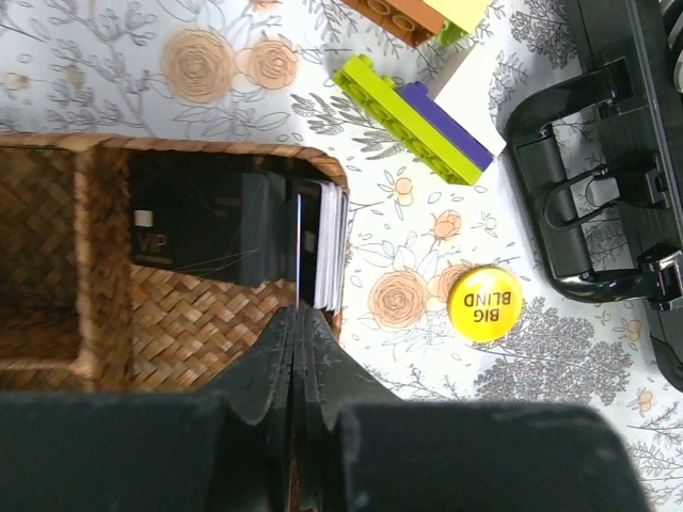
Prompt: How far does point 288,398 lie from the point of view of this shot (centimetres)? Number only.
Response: 8.0

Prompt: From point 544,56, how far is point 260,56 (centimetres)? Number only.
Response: 17.1

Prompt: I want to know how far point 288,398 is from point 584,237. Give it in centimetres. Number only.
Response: 26.5

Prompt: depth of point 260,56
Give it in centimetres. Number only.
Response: 25.1

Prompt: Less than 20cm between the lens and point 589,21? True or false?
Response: False.

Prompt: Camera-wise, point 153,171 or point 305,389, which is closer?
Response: point 305,389

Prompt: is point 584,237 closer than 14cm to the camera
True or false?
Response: False.

